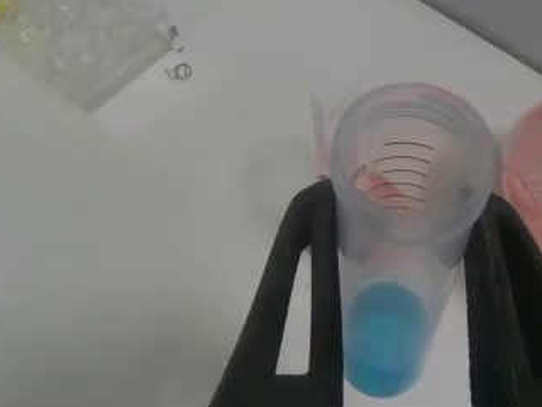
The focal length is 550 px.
Is the spot at pixel (x=7, y=255) less than 30 inches from the camera? (Y/N)

Y

For my depth test, please say which of the spot at pixel (x=132, y=48) and the spot at pixel (x=129, y=301) is the farther object.

spot at pixel (x=132, y=48)

Say how far the spot at pixel (x=129, y=301) is from the spot at pixel (x=412, y=134). Measure in inches.

10.0

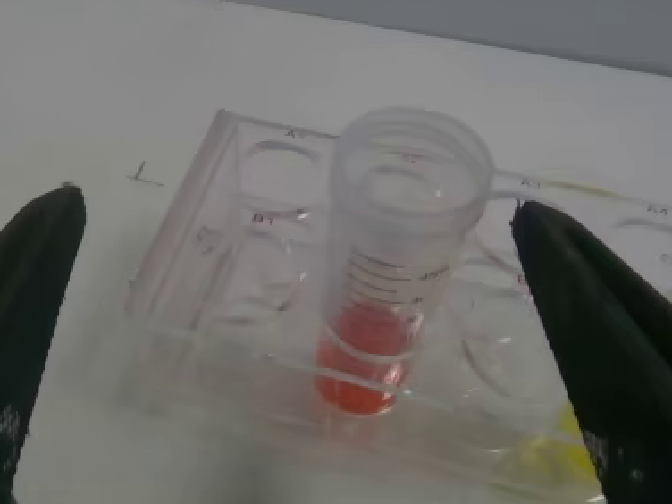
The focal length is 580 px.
Is the spot at pixel (x=442, y=397) less than 10 inches from the camera? (Y/N)

Y

For my depth test, please say which of the spot at pixel (x=642, y=435) and the spot at pixel (x=61, y=390) is the farther object.

spot at pixel (x=61, y=390)

Say how far the spot at pixel (x=159, y=479) is from the spot at pixel (x=61, y=390). Measure in inches.

2.0

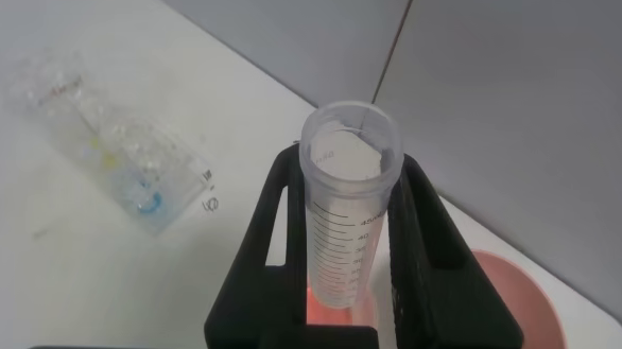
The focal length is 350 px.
Is the spot at pixel (x=542, y=159) less than 5 inches from the camera? (Y/N)

N

For my depth test, please say which of the graduated tube @ (x=345, y=213) and the spot at pixel (x=61, y=168) is the farther object.

spot at pixel (x=61, y=168)

Say how far the spot at pixel (x=483, y=139) is from the spot at pixel (x=533, y=244). Measure in inches.

6.1

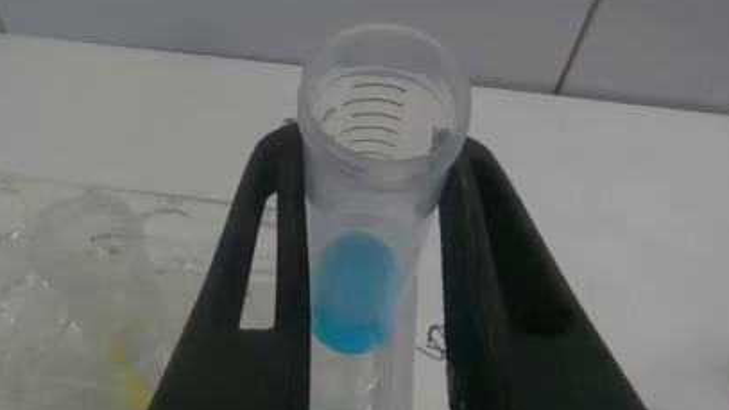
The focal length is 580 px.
Is the spot at pixel (x=350, y=8) less than 36 inches from the camera? (Y/N)

Y

For my depth test, please say which of the spot at pixel (x=18, y=219) and the spot at pixel (x=559, y=401) is the farther object.

spot at pixel (x=18, y=219)

Say how far the spot at pixel (x=559, y=401) is from the spot at pixel (x=67, y=11). Measure in inches.

16.5

